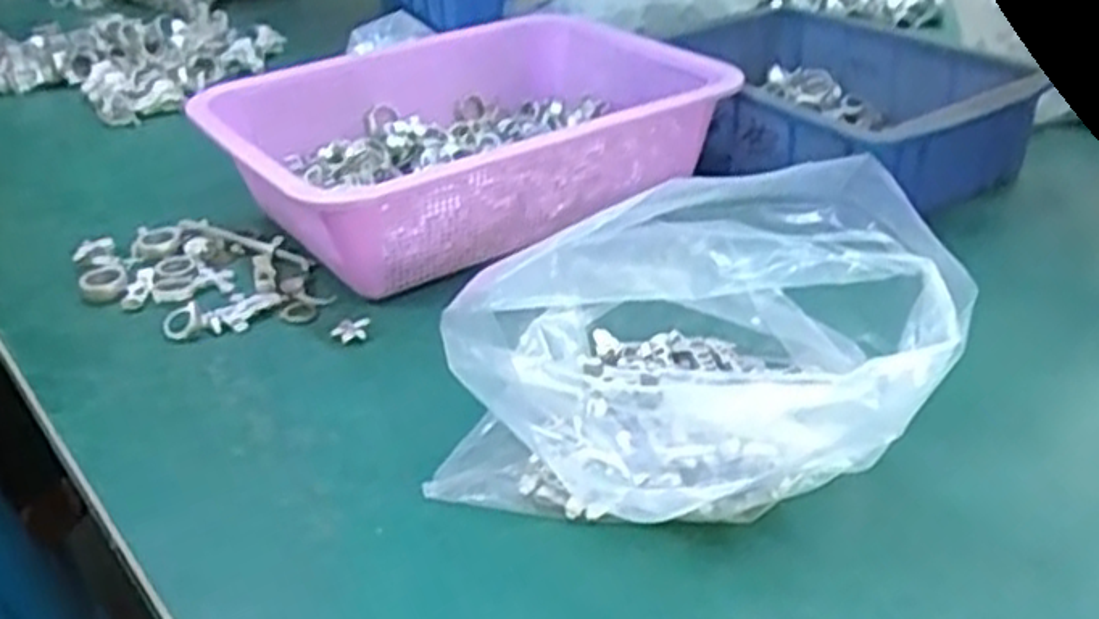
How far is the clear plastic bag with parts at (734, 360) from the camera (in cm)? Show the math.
Edge pixels: (447, 363), (977, 291)
Actual span ≈ 21.7 cm
Span in pixels = √((977 - 447)² + (363 - 291)²) = 535 px
Focal length ≈ 1000 px
Distance from the camera = focal length · actual span / span in pixels = 1000 · 21.7 / 535 = 40.6 cm
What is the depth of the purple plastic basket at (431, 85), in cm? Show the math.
Edge pixels: (252, 196), (742, 81)
Actual span ≈ 32.8 cm
Span in pixels = √((742 - 252)² + (196 - 81)²) = 503 px
Distance from the camera = focal length · actual span / span in pixels = 1000 · 32.8 / 503 = 65.2 cm
